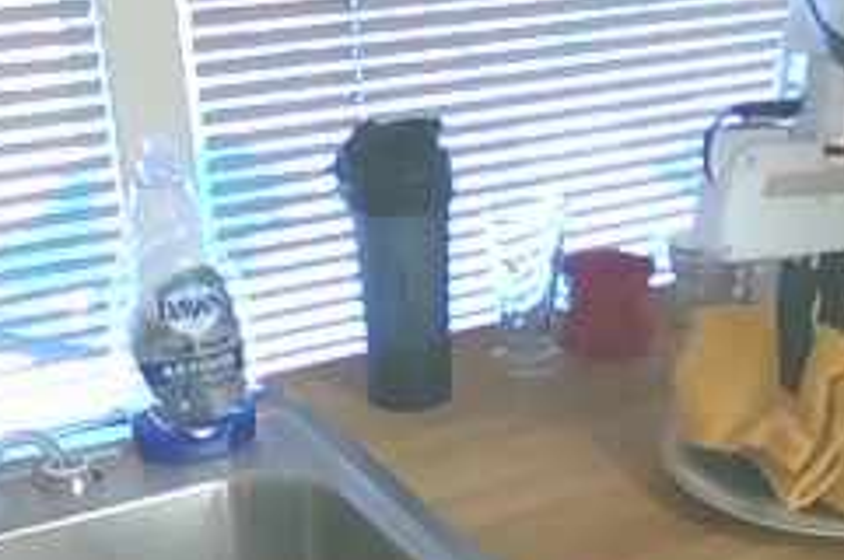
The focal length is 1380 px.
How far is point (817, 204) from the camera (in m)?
0.884
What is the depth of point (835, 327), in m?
0.936
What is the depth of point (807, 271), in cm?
90.8
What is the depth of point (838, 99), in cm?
84.5
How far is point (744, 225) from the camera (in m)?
0.862
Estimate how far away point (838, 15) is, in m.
0.727
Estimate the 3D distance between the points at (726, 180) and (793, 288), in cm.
11.0
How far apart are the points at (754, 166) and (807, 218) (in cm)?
5.9
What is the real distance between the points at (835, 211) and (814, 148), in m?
0.048
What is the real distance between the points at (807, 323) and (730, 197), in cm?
12.1
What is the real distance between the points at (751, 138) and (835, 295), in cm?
13.7
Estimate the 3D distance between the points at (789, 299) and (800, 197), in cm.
8.0
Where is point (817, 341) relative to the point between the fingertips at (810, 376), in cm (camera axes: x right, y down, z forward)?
-0.1, -2.3, -2.2
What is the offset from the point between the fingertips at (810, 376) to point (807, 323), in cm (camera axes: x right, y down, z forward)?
-1.0, -3.4, -3.2
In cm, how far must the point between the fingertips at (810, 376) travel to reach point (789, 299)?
6.0
